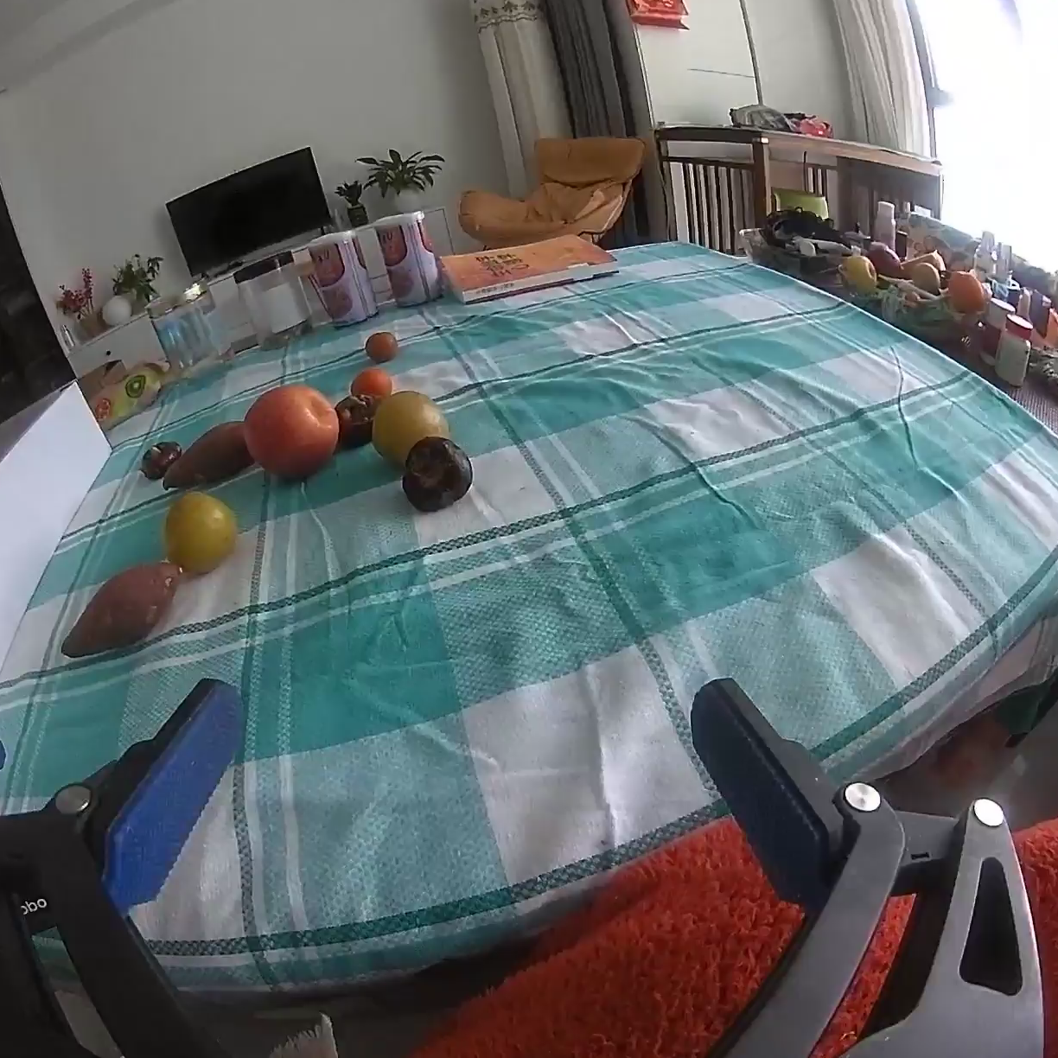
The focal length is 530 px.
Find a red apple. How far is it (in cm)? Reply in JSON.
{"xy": [289, 423], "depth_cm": 33.0}
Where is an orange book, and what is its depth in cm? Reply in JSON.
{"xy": [564, 259], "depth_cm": 60.4}
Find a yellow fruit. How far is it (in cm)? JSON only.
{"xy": [198, 529], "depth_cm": 28.7}
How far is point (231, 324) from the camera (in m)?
0.622
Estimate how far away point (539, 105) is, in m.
2.060
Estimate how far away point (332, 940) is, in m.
0.139
